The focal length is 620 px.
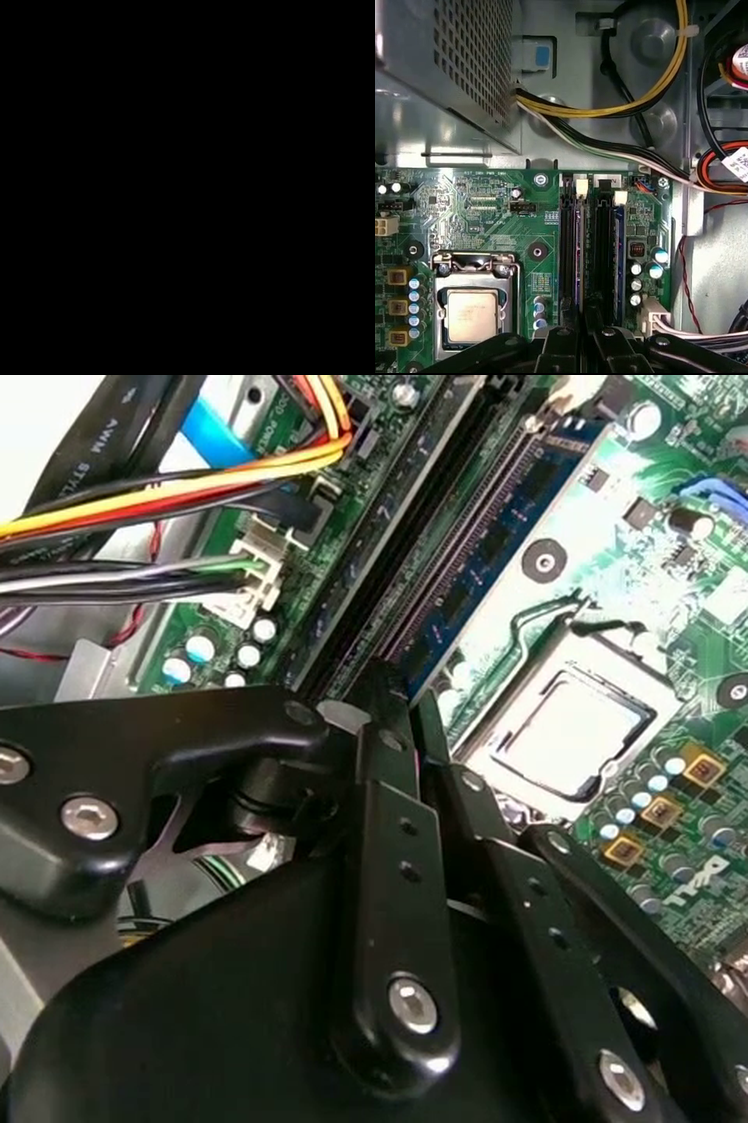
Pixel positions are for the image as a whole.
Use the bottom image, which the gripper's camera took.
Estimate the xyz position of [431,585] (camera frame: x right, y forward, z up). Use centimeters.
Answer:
(1.5, 16.3, 4.3)

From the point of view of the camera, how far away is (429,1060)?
0.06m

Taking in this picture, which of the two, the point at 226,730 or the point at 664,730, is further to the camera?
the point at 664,730

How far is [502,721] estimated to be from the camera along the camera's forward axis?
185 millimetres

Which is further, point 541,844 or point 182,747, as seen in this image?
point 541,844

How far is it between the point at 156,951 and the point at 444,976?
33mm

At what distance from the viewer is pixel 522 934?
8.6 cm

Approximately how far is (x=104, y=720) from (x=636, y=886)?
7.82 inches

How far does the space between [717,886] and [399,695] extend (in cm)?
15.5

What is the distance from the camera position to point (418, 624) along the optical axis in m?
0.17

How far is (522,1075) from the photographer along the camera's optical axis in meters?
0.07

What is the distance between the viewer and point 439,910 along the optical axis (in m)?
0.08

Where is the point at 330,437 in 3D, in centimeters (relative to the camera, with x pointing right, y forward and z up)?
(-0.8, 12.0, 6.2)

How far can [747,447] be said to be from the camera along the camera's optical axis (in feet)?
0.43

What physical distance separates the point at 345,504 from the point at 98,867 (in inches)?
4.53

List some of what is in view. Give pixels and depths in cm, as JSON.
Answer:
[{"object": "ram", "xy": [474, 580], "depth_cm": 15.8}]

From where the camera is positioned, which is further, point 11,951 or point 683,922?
point 683,922

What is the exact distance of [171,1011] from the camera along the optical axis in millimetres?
60
